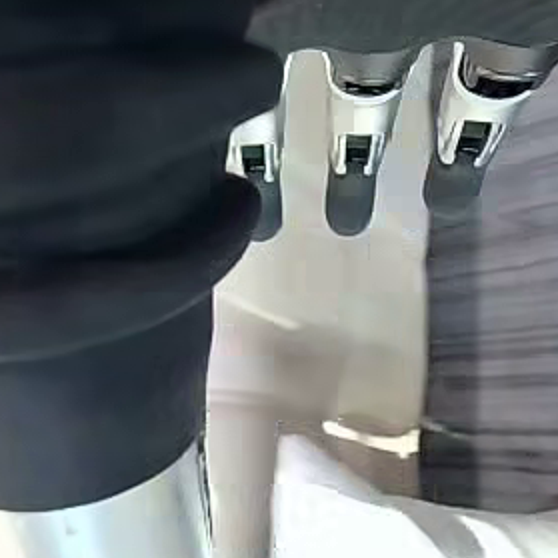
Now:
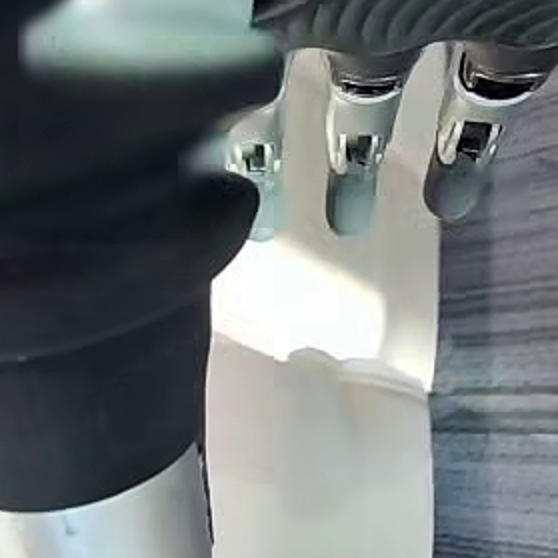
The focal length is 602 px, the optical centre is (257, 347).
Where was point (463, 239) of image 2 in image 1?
[452, 293]
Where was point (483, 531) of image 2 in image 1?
out of view
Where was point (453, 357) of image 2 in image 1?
[443, 401]
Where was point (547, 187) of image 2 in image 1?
[525, 247]
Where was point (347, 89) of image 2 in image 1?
on the gripper
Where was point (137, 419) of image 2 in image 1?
on the gripper
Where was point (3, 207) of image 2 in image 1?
on the gripper
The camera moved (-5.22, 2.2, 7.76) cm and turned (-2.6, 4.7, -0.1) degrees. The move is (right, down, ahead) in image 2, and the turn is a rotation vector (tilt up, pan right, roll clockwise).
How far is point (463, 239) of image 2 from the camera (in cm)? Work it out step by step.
In image 1: (452, 293)
Lens distortion: small
Without the rotation = (452, 293) rotated by (2.6, -4.7, 0.1) degrees = (400, 267)
Shift in x = 400 - 463 = -63 px
Pixels from centre = 400 - 257 = 143 px
Depth = (focal length × move right - pixels from centre × move ahead) / shift = (602 × (-5.22) - 143 × 7.76) / (-63) = (-3142.44 - 1109.68) / (-63) = -4252.12 / (-63) = 67.5 cm
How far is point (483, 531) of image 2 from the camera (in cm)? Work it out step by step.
In image 1: out of view, so can't triangulate
Depth by eye ≈ 62.0 cm
